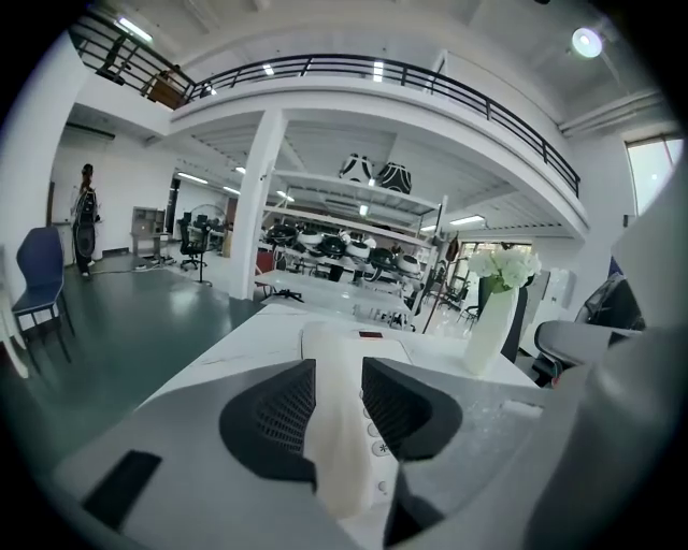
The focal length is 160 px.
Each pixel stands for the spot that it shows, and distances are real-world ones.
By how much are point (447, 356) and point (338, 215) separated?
20.974 ft

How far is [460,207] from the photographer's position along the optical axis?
300.0 cm

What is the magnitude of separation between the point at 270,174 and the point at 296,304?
1.851m

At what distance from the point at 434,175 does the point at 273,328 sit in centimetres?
330.1

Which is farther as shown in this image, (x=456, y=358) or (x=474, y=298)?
(x=474, y=298)

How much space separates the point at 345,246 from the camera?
1794mm

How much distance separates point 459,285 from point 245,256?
243.44 inches

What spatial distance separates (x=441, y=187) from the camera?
2.664 m

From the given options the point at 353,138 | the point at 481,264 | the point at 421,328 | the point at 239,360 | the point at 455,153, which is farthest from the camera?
the point at 421,328

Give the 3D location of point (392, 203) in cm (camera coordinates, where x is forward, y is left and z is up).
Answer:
(185.2, -62.6, 90.4)

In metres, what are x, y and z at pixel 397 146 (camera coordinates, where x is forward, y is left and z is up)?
(1.791, -0.747, 1.766)

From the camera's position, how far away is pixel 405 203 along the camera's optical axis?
167.8cm

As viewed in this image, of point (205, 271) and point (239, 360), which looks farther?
point (205, 271)

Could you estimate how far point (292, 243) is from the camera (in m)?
1.780

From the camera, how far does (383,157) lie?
7.760 ft

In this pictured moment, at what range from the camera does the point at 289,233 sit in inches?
70.05

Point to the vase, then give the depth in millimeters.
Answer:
(490, 321), 252 millimeters

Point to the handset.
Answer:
(341, 439)

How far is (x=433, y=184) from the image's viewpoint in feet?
8.694
